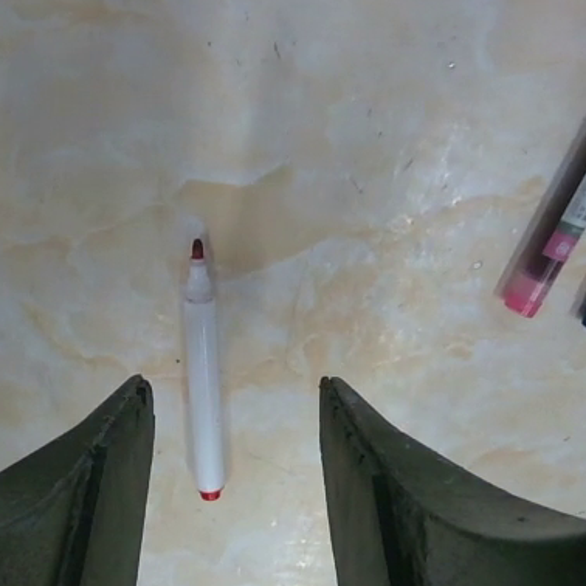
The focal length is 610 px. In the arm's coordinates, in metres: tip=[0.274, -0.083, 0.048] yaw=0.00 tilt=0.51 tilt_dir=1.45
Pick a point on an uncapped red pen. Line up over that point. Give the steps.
Uncapped red pen: at (202, 361)
Where the gripper would land: (231, 335)
Gap right in the picture ≈ -0.009 m
Gap up in the picture ≈ -0.008 m
Picture right, in the arm's axes = (cos(yaw), sin(yaw)) = (cos(0.00), sin(0.00)) = (1.000, 0.000)
Picture up, in the arm's axes = (-sin(yaw), cos(yaw)) = (0.000, 1.000)
Move = gap right × picture right + gap up × picture up = -0.009 × (1.000, 0.000) + (-0.008) × (0.000, 1.000) = (-0.009, -0.008) m
Goal = tip + move = (0.274, -0.083) + (-0.009, -0.008) = (0.265, -0.091) m
Distance to move = √((-0.009)² + (-0.008)²) = 0.012 m
Already lined up (within 0.02 m)? 0.012 < 0.02, so yes
